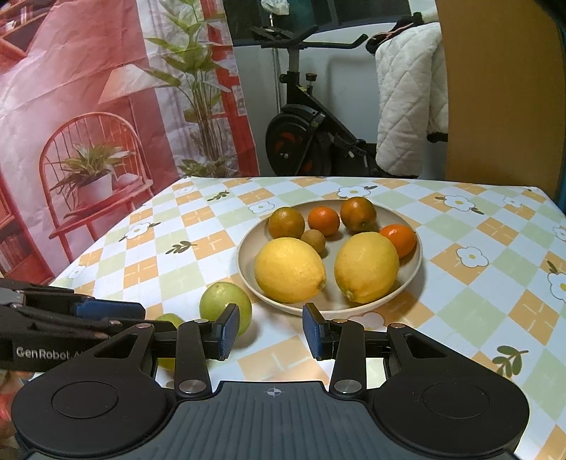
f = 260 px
Q1. Figure out whether pixel x=321, y=127 or pixel x=331, y=365 is nearer the camera. Answer in a sentence.
A1. Pretty sure it's pixel x=331, y=365.

Q2. Find the distance between pixel x=465, y=284 and pixel x=233, y=109. [centimeters] Tell me briefly.
A2. Looks like 111.3cm.

Q3. distance between pixel x=204, y=156 and pixel x=484, y=301? [centimeters] Answer in a sentence.
A3. It comes to 108.2cm.

Q4. depth from camera for pixel x=476, y=312
[centimeters] Tell me briefly.
A4. Close to 18.3cm.

Q5. Determine whether pixel x=465, y=284 or pixel x=233, y=109 is closer to the camera. Answer in a sentence.
A5. I'd say pixel x=465, y=284.

Q6. Find out if pixel x=204, y=156 is farther than 44cm from the camera
Answer yes or no.
A6. yes

Q7. How far is it from pixel x=331, y=365 over to pixel x=476, y=312? [centimeters] Tell me briefly.
A7. approx 14.5cm

